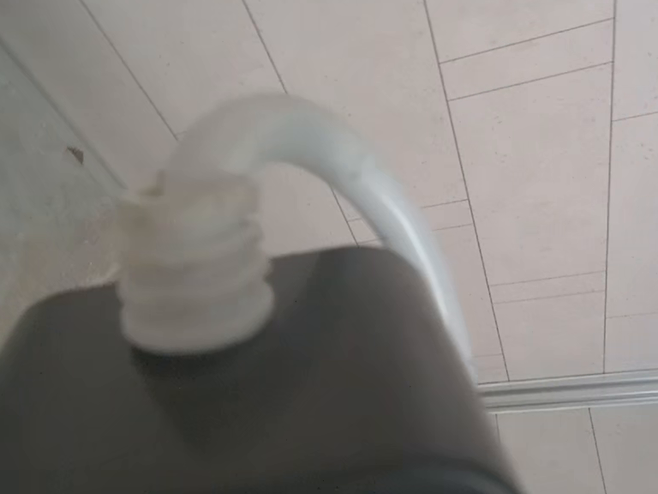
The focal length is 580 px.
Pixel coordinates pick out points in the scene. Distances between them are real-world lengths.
**Question:** Between point 22,150 and point 549,336, how far is it?
**Answer:** Roughly 63.0 cm.

**Question:** How far is it from point 391,82 over to point 641,477?
**Answer:** Roughly 59.5 cm.

**Question:** What's the depth to point 81,208?
**Answer:** Roughly 49.5 cm.

**Question:** How far into the scene is point 549,336, counting from the camera?
**Answer:** Roughly 74.7 cm.

**Question:** Depth ordering question: point 133,19 in front of point 641,477 relative to the camera?
**Answer:** Yep.

**Question:** What's the distance to point 34,119 from the camera position?
**Answer:** Roughly 46.0 cm.

**Question:** Depth of point 22,150 from the viewer?
**Answer:** Roughly 44.3 cm.

